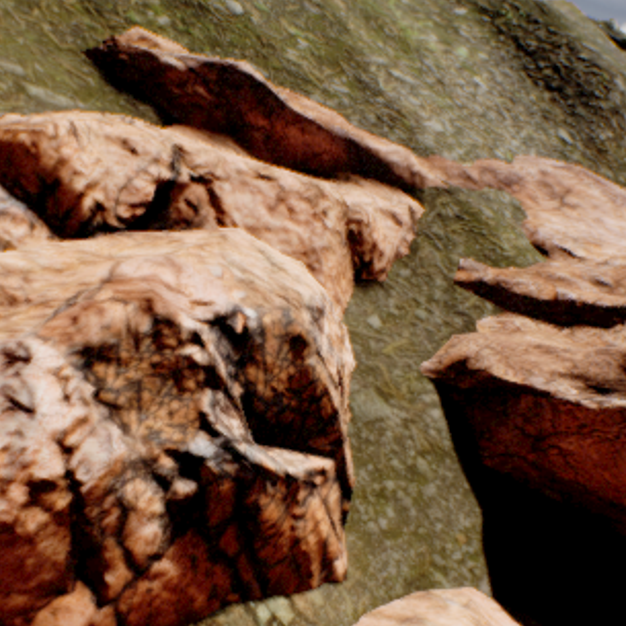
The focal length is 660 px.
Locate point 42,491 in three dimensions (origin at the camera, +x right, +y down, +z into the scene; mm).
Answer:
(-5841, 3853, 13234)

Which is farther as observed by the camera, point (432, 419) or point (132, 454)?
point (432, 419)

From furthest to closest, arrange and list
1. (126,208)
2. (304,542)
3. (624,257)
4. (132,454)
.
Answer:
(624,257)
(126,208)
(304,542)
(132,454)

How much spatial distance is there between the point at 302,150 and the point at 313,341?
16319 millimetres

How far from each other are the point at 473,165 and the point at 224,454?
31.2 metres

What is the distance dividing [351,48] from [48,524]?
3927 centimetres

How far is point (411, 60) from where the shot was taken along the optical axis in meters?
48.9

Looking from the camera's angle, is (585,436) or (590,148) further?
(590,148)

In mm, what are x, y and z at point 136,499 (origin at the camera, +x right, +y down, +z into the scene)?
(-3959, 4194, 13969)

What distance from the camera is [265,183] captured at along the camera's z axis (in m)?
27.7

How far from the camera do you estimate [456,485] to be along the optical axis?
24904 millimetres

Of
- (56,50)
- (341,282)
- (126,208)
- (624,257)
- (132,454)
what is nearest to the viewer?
(132,454)

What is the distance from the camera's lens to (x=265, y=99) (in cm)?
3260

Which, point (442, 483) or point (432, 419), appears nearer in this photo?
point (442, 483)

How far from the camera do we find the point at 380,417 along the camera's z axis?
25536mm

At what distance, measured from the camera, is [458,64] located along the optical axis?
173 ft

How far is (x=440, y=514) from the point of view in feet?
77.5

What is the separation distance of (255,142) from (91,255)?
14.4 m

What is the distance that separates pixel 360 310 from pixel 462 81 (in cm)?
2887

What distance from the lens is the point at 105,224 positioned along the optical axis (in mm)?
22884

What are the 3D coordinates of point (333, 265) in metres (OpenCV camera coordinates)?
(0.73, -1.85, 28.24)

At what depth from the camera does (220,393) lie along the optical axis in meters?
16.4

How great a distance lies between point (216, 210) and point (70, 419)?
13.7 metres
